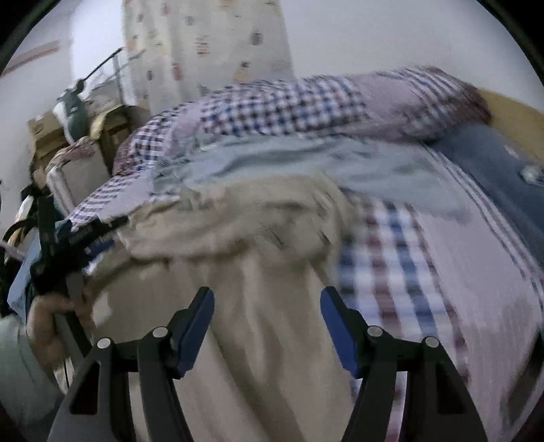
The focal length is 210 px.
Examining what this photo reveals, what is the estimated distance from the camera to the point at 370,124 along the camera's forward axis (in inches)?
24.07

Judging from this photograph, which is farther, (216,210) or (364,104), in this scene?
(364,104)

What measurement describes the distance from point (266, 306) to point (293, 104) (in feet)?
2.345

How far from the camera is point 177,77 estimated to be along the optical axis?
101.9cm

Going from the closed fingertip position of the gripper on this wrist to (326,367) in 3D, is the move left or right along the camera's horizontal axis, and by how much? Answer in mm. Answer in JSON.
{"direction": "right", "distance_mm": 56}

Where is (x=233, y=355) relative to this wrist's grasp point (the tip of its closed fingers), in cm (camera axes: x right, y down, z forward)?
(-3.7, 8.5, 5.6)

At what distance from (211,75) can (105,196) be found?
965 mm

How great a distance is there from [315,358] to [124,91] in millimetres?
1917

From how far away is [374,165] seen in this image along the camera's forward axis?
0.451m

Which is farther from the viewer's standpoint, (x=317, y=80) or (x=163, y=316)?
(x=317, y=80)

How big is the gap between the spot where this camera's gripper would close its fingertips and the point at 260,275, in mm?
129

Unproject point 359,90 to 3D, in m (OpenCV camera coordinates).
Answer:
(0.336, -0.538, 0.581)

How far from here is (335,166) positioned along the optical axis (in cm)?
48.4

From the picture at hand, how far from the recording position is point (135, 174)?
80.2cm

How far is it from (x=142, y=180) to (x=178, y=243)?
57.4 centimetres

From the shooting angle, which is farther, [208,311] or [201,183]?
[201,183]

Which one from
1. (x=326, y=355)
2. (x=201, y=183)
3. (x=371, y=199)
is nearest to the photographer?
(x=326, y=355)

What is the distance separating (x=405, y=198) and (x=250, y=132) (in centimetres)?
62.1

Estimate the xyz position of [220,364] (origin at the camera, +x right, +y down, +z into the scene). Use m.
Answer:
(-0.048, 0.129, 0.177)

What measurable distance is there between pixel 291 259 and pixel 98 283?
0.338 metres

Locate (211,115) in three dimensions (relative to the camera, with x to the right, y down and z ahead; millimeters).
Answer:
(-230, -489, 724)

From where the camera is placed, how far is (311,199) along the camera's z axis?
1.141ft

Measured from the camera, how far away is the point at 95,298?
0.259m

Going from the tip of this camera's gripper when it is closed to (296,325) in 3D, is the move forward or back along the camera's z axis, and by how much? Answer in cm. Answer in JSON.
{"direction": "forward", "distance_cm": 7.3}

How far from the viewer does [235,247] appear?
29.9 cm

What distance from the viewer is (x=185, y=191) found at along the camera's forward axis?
17.35 inches

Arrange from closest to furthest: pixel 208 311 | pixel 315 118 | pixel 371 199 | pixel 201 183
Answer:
1. pixel 208 311
2. pixel 371 199
3. pixel 201 183
4. pixel 315 118
